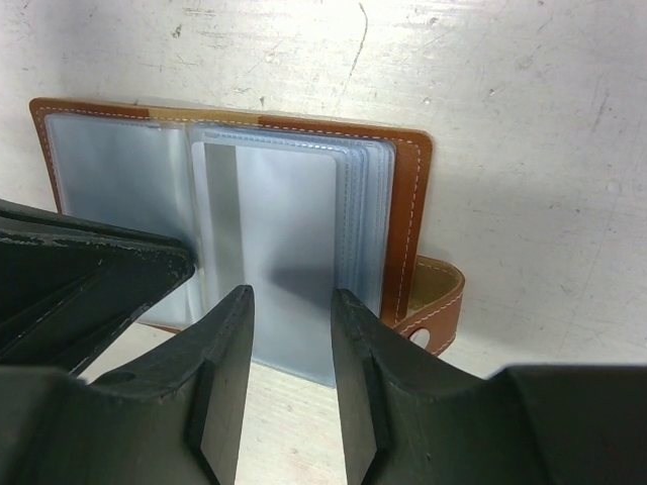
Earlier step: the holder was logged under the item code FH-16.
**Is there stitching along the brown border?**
Yes, a line of pale stitching runs along it.

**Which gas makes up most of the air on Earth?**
Nitrogen makes up most of Earth's air.

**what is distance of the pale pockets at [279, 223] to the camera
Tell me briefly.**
Around 15.0 centimeters.

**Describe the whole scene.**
An open holder with brown stitched edges and clear plastic pockets lies on a pale, scratched surface. A strap with a snap button sticks out from its right side. Black gripper fingers reach in from the bottom, and another dark part comes in from the left.

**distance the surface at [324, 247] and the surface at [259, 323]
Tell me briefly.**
4.5 centimeters

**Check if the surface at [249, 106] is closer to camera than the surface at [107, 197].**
Yes.

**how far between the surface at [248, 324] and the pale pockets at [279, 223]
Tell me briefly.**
approx 3.9 centimeters

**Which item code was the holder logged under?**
FH-16

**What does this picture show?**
A brown-edged card holder with clear plastic pockets lies open on a scuffed pale surface, with black gripper parts in front of it.

